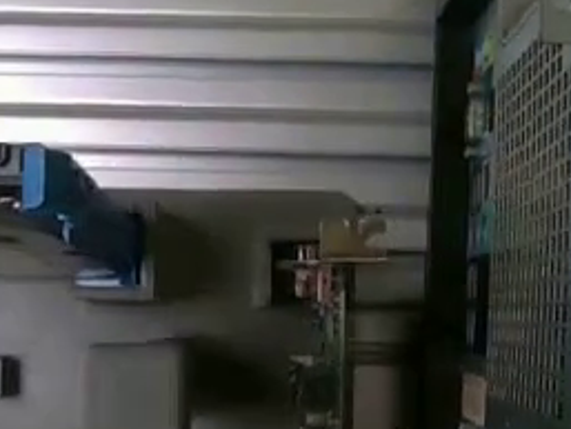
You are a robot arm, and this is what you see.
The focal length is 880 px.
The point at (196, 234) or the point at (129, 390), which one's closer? The point at (129, 390)
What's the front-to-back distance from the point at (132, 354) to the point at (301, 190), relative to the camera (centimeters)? Approx. 15.1 cm
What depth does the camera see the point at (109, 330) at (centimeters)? Approx. 35.7 cm
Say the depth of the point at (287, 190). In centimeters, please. Approx. 37.1 cm
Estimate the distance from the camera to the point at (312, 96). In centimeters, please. Approx. 37.8 cm
